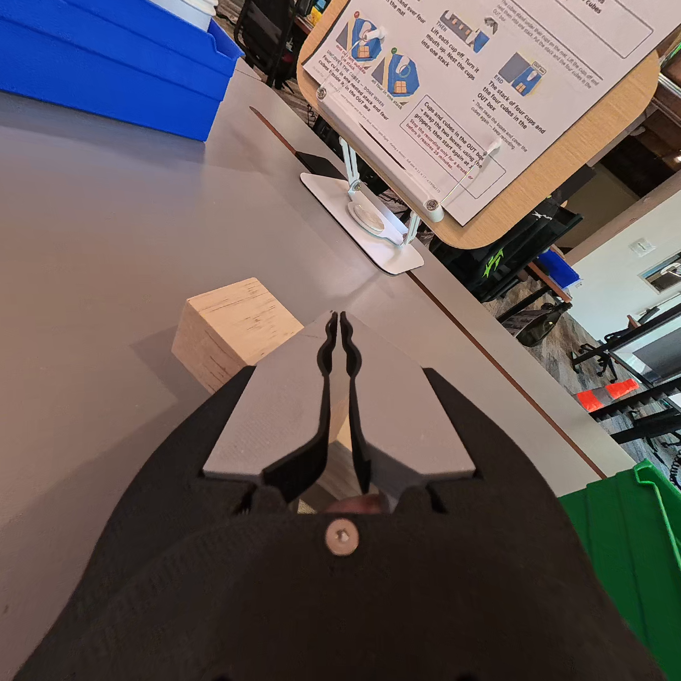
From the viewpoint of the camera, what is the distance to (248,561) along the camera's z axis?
0.153 feet

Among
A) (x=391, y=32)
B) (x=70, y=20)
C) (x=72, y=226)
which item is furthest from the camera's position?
(x=391, y=32)

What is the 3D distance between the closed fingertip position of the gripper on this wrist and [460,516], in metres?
0.11

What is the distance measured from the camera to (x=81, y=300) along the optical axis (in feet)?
0.56

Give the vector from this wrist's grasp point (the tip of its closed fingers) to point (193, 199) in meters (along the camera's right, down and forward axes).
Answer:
(-0.143, -0.123, 0.127)

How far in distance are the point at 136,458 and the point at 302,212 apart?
0.34 metres

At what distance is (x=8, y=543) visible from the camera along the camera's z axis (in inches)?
4.17

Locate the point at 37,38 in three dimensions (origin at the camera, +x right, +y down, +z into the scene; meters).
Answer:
(-0.226, -0.225, 0.213)

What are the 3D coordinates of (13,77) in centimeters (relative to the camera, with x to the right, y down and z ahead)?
(-25.6, -20.6, 22.4)

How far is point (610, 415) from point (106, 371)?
2.892 ft

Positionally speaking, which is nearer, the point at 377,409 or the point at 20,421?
the point at 377,409

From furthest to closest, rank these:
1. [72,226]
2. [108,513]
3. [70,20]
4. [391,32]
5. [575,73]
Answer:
[391,32]
[575,73]
[70,20]
[72,226]
[108,513]

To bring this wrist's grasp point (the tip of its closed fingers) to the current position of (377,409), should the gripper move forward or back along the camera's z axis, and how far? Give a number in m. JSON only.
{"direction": "back", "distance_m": 0.073}

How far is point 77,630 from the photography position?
4.3 centimetres

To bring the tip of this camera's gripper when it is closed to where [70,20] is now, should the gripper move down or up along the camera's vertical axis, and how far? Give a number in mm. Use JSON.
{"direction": "up", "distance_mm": 226}

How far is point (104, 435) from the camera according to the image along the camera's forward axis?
0.14 m

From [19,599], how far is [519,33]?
0.53m

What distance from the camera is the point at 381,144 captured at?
1.101 ft

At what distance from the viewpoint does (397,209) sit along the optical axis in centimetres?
301.6

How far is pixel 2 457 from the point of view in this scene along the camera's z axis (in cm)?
11.7

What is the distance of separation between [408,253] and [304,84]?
27.8 centimetres

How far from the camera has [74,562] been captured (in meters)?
0.11

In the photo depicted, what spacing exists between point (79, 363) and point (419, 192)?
0.33 meters

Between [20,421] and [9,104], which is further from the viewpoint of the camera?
[9,104]

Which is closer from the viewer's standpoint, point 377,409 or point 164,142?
point 377,409

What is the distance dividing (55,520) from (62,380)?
2.53 inches

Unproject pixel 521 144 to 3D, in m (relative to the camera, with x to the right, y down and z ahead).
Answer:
(0.191, -0.206, 0.301)
